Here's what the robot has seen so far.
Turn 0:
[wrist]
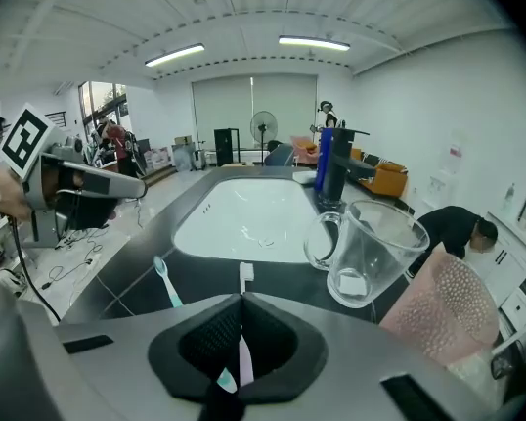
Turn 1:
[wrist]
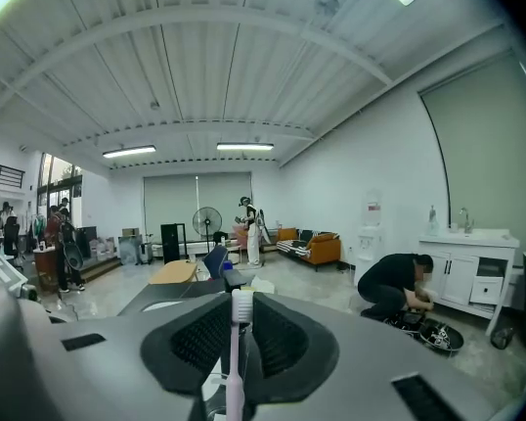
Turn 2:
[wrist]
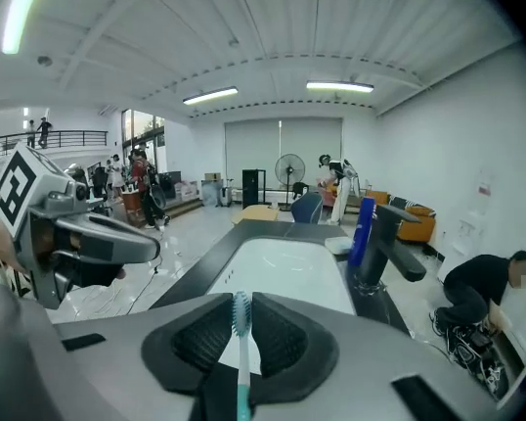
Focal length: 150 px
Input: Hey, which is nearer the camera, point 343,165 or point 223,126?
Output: Point 343,165.
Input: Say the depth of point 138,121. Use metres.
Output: About 4.56 metres.
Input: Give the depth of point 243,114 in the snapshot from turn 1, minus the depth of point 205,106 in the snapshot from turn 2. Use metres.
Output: -1.12 metres.
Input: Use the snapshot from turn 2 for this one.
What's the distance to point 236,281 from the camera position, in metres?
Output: About 0.32 metres.
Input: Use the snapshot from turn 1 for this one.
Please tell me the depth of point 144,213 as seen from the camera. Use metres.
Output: About 3.63 metres.
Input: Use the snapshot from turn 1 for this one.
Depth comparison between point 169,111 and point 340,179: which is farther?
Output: Point 340,179.
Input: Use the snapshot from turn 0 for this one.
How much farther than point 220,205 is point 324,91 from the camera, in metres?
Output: About 2.86 metres.
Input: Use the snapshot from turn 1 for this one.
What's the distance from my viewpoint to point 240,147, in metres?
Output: About 2.86 metres.
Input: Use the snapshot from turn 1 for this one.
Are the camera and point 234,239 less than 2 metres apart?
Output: No.
